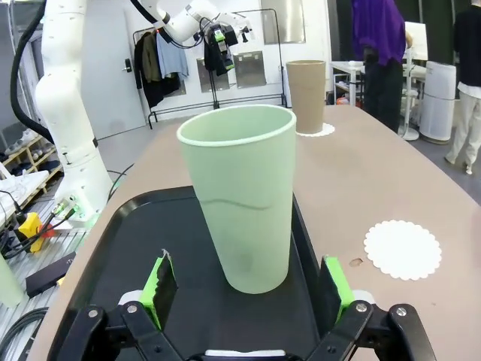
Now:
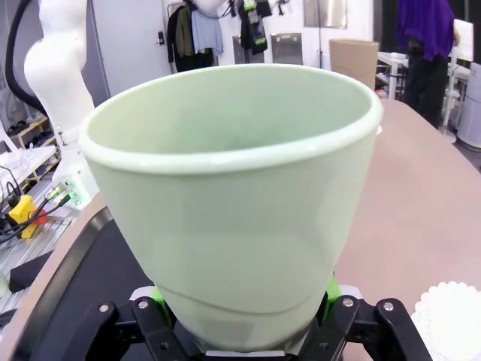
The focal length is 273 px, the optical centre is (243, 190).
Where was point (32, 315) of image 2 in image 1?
[80, 282]
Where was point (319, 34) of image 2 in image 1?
[279, 50]
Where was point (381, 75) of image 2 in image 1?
[341, 83]
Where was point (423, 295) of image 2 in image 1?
[368, 228]
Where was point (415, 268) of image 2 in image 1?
[360, 213]
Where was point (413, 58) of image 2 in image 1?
[369, 64]
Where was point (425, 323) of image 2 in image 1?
[372, 244]
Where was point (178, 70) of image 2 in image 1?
[146, 96]
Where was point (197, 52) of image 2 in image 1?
[164, 77]
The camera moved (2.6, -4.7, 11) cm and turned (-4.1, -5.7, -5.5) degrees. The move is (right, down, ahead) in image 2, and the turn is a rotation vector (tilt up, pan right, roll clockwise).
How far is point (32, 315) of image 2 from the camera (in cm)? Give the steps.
Same point in image 1: (80, 282)
Lens distortion: too large to triangulate
Depth by eye ≈ 18.2 cm
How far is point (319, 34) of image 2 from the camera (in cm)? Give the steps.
Same point in image 1: (279, 50)
Lens distortion: too large to triangulate
Depth by eye ≈ 315.2 cm
